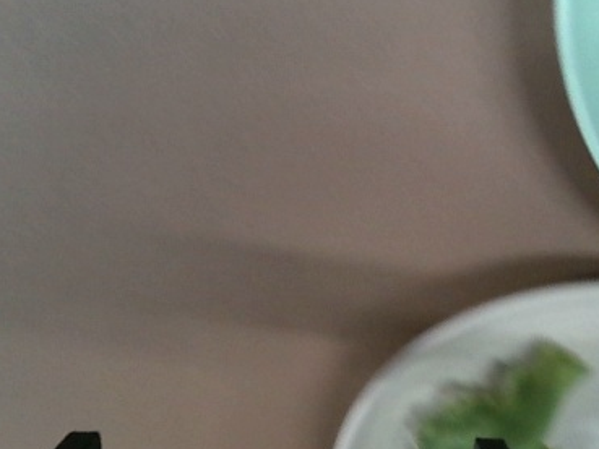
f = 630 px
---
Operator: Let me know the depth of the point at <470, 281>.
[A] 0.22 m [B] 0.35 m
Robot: [A] 0.22 m
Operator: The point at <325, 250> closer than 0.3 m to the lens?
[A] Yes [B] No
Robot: [A] Yes
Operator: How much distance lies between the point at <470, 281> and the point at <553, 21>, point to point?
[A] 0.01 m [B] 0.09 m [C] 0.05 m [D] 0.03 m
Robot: [B] 0.09 m
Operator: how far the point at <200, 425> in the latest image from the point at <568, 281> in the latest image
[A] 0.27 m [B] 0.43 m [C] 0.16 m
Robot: [C] 0.16 m
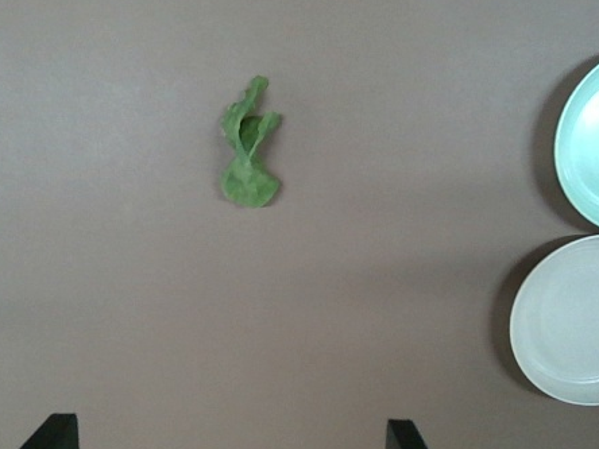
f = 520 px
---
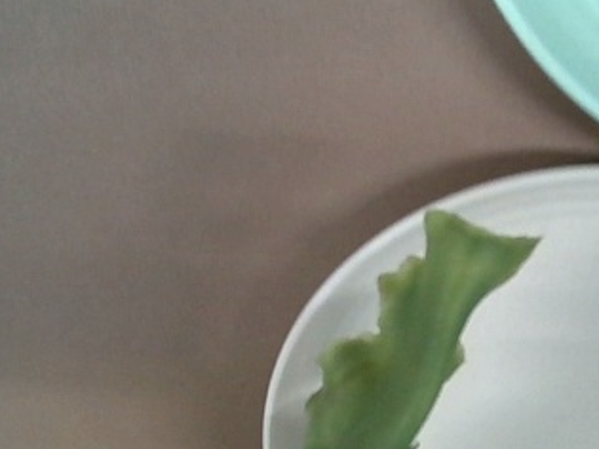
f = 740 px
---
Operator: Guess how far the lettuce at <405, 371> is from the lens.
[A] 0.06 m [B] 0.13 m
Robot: [B] 0.13 m
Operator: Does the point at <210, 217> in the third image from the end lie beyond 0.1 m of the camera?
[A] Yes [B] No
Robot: [A] Yes
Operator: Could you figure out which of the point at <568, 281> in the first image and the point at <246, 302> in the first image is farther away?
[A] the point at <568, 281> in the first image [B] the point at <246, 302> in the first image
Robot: [B] the point at <246, 302> in the first image
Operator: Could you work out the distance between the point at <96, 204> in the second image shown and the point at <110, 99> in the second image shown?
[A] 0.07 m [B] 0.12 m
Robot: [B] 0.12 m
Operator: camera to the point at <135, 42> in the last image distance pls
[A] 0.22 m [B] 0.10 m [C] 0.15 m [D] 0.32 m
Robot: [A] 0.22 m
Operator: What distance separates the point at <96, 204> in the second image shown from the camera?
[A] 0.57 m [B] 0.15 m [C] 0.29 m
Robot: [A] 0.57 m
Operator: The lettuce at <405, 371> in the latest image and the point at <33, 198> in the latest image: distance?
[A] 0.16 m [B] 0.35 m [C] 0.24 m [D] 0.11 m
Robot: [A] 0.16 m
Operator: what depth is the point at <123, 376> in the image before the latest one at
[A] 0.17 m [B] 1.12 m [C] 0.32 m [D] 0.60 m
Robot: [D] 0.60 m
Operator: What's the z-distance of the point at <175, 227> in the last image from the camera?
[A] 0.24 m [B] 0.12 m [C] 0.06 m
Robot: [A] 0.24 m
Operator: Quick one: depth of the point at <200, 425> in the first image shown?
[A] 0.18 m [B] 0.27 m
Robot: [B] 0.27 m
